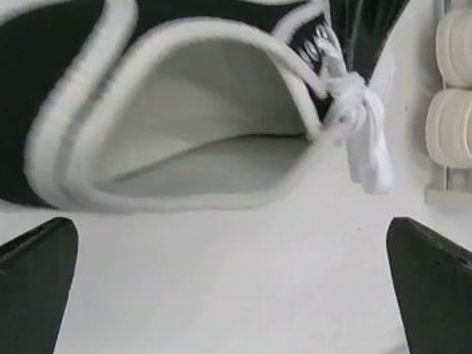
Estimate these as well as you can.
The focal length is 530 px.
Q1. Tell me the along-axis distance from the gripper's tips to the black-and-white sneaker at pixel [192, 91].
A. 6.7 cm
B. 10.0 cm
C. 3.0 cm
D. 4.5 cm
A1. A

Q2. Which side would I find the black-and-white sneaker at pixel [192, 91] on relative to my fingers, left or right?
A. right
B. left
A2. B

